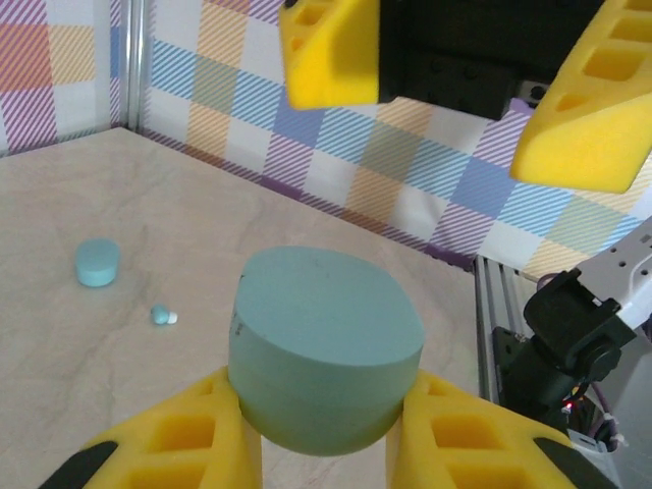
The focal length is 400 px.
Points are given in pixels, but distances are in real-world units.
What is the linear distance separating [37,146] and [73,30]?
19.4 cm

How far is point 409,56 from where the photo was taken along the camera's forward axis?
183 millimetres

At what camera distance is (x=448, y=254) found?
0.760m

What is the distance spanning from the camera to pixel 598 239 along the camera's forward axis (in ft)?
2.209

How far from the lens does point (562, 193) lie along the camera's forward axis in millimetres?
657

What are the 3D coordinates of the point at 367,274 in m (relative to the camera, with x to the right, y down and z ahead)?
(0.011, 0.007, 0.091)

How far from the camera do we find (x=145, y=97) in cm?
79.8

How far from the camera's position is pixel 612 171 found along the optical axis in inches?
3.97

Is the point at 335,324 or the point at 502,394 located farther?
the point at 502,394

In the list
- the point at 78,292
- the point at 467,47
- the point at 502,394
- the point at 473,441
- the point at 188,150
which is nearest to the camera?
the point at 473,441

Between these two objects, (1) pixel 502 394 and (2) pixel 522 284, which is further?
(2) pixel 522 284

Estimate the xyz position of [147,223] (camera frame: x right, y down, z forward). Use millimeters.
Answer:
(-231, -30, 533)

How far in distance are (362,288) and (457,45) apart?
5.28 inches

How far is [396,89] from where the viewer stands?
0.627 feet

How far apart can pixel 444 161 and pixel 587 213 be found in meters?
0.249

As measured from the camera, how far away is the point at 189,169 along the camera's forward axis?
0.699 metres

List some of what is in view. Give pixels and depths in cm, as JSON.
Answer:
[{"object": "charging case", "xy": [326, 357], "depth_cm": 6.5}]
